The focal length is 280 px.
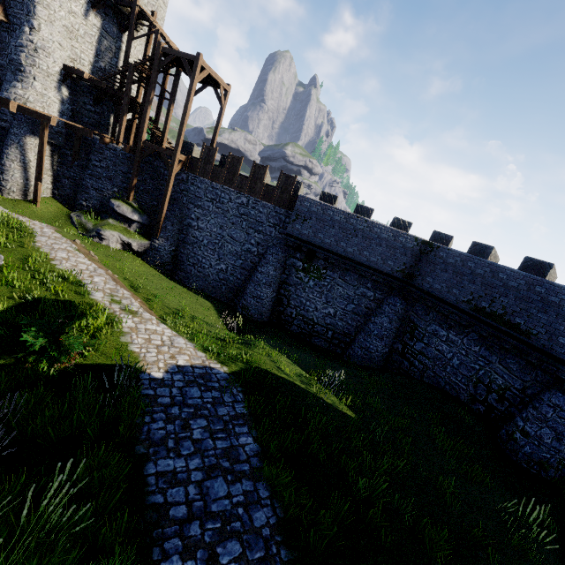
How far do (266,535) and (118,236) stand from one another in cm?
1973

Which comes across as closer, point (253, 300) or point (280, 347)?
point (280, 347)

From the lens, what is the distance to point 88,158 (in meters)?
21.1

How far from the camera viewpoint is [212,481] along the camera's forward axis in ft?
19.4

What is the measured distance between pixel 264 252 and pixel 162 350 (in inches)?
454

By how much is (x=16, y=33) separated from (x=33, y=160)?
7.69m

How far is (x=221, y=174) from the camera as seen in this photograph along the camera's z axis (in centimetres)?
1948

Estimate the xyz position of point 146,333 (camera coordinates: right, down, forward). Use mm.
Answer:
(-4805, 1788, 9953)

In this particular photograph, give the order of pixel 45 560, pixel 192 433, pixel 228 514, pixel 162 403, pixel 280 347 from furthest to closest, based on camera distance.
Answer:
1. pixel 280 347
2. pixel 162 403
3. pixel 192 433
4. pixel 228 514
5. pixel 45 560

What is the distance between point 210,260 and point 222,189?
17.1 ft

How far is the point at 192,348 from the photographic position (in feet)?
33.4

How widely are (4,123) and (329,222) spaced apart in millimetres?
22368

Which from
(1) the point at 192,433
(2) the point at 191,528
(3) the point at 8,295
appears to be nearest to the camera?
(2) the point at 191,528

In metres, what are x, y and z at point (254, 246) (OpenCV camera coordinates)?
(-1.95, -2.51, 19.81)

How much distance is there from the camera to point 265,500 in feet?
19.4

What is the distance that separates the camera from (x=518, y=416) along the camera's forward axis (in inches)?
452

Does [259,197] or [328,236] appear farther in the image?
[259,197]

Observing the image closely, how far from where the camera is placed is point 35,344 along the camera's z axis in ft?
21.6

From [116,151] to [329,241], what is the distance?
55.4 ft

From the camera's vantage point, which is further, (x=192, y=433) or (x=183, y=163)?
(x=183, y=163)

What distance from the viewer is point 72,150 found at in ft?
68.9

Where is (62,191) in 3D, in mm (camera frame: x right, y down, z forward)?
(-16507, -6848, 21172)

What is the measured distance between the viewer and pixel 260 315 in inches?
749
